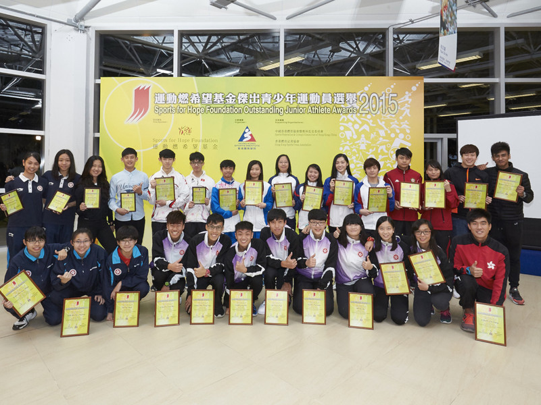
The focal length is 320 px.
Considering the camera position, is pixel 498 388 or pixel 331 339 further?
pixel 331 339

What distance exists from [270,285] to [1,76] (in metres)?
5.95

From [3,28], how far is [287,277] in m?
6.39

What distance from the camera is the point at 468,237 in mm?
2904

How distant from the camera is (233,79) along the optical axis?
517 cm

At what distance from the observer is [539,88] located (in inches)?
223

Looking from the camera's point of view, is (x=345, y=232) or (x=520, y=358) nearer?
(x=520, y=358)

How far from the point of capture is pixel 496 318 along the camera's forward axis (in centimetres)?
244

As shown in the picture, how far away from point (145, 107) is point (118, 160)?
0.99 meters

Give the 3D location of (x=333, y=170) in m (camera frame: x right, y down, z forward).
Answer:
(0.73, -0.37, 3.72)

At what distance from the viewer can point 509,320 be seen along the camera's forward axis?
9.64 feet

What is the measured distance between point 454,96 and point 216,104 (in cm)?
423

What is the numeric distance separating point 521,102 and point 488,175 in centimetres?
331

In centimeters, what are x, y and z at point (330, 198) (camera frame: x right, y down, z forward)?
(69, -4, 373)

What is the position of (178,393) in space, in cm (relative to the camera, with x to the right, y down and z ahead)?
(-52, 108, 181)

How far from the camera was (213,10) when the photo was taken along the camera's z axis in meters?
5.72

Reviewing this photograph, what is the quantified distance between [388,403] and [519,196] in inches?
111

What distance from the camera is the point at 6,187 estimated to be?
3.34 meters

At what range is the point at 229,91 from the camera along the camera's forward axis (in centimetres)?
518

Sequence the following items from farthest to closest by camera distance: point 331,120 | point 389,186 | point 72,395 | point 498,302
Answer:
point 331,120 > point 389,186 > point 498,302 > point 72,395

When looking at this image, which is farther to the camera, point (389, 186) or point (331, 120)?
point (331, 120)

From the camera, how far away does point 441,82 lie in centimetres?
571

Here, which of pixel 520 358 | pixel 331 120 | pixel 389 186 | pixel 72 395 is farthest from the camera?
pixel 331 120
